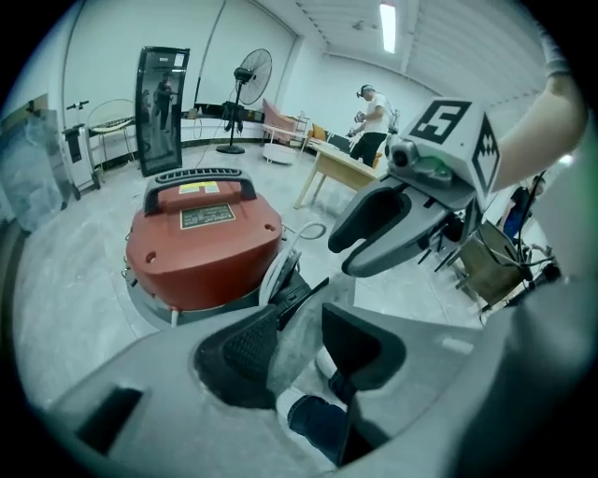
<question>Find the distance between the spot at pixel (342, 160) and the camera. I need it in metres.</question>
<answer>0.739m.</answer>
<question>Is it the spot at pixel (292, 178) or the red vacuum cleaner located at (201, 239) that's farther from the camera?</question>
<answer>The spot at pixel (292, 178).</answer>
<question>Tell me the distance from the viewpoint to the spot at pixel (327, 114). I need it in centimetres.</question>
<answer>289.2cm.</answer>
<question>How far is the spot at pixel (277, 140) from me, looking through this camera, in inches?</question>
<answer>107.2in.</answer>
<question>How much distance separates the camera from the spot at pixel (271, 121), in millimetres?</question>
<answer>2119mm.</answer>
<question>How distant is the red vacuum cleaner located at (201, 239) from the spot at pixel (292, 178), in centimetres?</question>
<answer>157.0cm.</answer>
